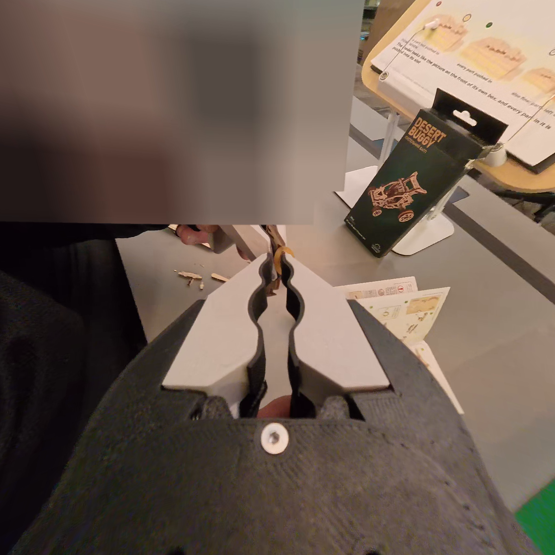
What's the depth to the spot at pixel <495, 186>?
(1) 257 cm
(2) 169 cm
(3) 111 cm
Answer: 2
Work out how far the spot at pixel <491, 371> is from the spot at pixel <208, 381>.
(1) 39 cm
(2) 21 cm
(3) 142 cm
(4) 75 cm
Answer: 1
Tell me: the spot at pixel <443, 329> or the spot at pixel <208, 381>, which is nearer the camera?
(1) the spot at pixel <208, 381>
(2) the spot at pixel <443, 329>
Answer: 1
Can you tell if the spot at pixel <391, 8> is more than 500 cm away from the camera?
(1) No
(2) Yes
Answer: 1
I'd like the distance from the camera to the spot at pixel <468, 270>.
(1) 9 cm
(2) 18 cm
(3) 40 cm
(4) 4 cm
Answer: 3
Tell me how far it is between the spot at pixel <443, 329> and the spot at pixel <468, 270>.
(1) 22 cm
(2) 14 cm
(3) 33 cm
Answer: 2
